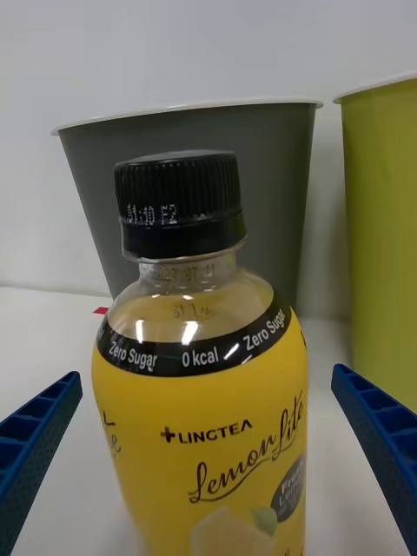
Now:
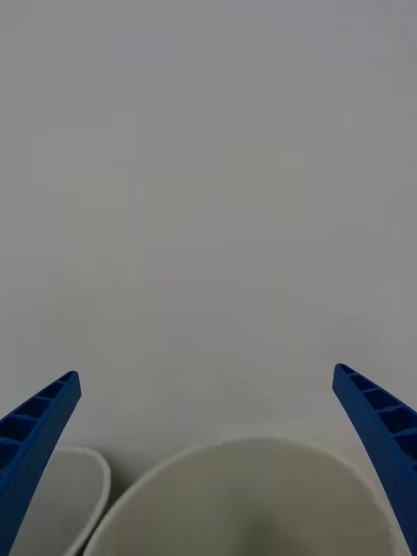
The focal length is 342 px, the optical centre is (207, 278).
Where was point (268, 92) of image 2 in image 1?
out of view
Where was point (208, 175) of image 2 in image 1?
out of view
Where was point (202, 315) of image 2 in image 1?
out of view
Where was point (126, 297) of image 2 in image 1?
out of view
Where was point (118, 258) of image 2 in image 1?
out of view
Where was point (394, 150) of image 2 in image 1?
out of view
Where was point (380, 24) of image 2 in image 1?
out of view
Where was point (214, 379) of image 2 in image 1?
out of view
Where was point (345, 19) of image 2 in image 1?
out of view
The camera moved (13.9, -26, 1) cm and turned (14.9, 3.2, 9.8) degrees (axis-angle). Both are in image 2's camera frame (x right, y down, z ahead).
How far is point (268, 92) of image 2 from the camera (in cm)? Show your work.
Same point in image 1: out of view, so can't triangulate
Estimated depth ≈ 26.9 cm
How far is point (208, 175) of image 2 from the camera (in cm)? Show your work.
Same point in image 1: out of view, so can't triangulate
Estimated depth ≈ 28.5 cm
